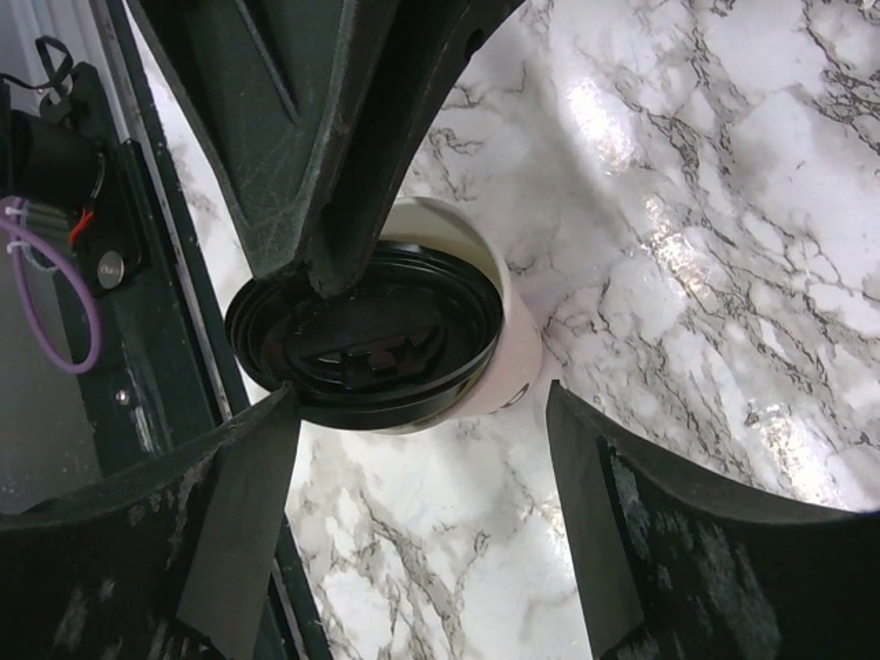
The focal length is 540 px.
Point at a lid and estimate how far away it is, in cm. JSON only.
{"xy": [377, 356], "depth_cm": 18.0}
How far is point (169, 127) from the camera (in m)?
0.42
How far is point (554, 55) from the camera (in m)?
0.30
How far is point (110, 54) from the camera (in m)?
0.46
